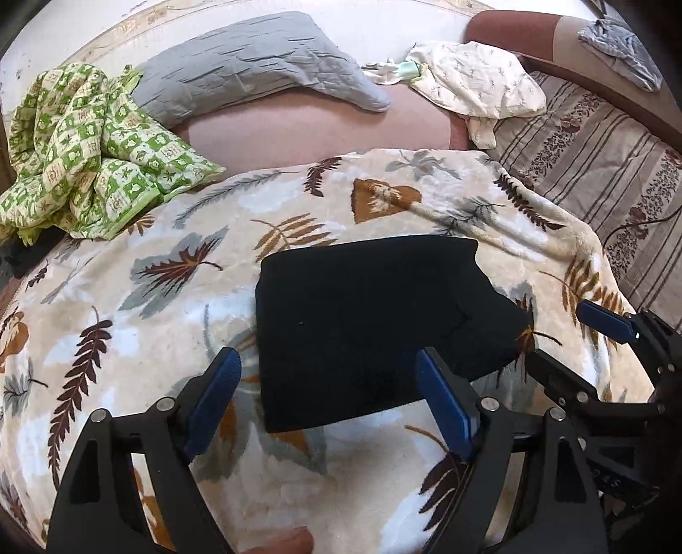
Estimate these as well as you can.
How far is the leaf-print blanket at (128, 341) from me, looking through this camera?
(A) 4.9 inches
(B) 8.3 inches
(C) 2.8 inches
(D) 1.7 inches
B
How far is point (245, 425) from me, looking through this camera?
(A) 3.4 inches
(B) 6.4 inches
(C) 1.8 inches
B
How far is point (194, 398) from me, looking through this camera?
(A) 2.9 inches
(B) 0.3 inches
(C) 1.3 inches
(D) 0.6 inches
A
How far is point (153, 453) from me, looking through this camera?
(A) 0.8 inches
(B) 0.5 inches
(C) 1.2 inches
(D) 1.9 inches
D
